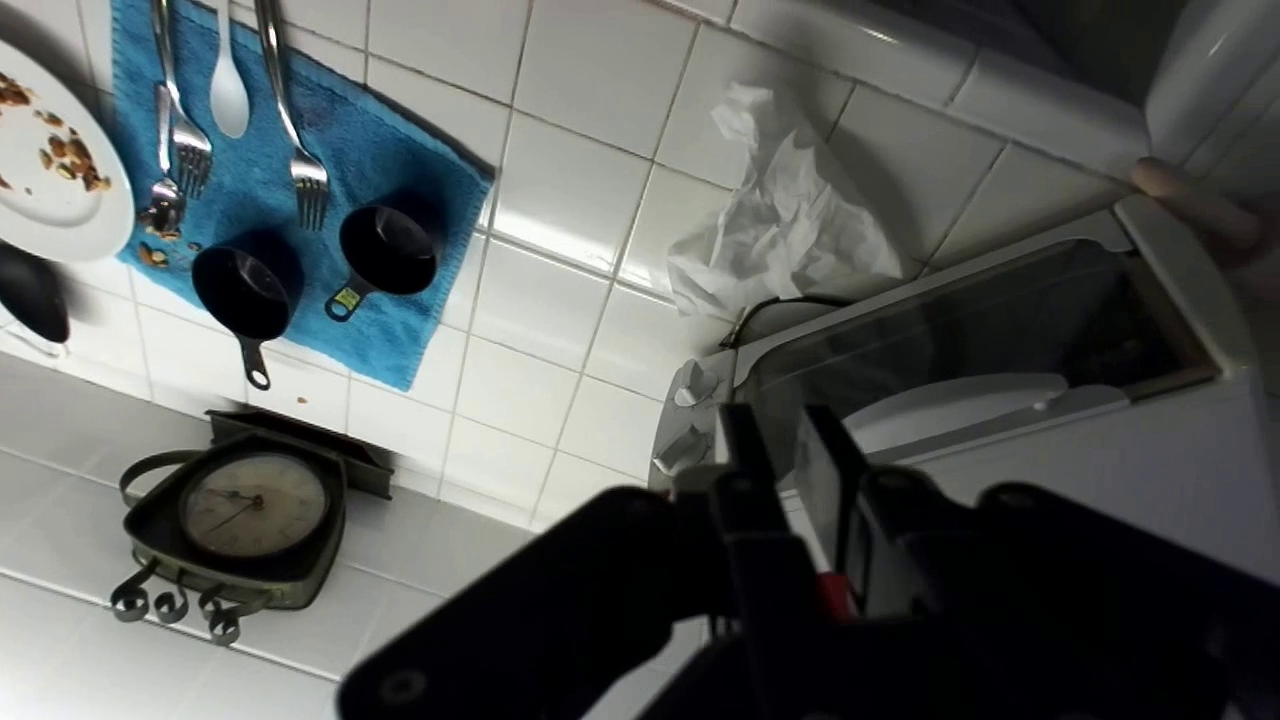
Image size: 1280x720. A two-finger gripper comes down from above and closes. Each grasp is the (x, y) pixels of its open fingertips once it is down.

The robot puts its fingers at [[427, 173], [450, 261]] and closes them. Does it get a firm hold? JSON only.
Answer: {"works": false, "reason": "blocked"}

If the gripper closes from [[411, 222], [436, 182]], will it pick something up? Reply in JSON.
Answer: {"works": true}

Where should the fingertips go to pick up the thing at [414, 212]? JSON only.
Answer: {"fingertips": [[381, 170], [472, 249]]}

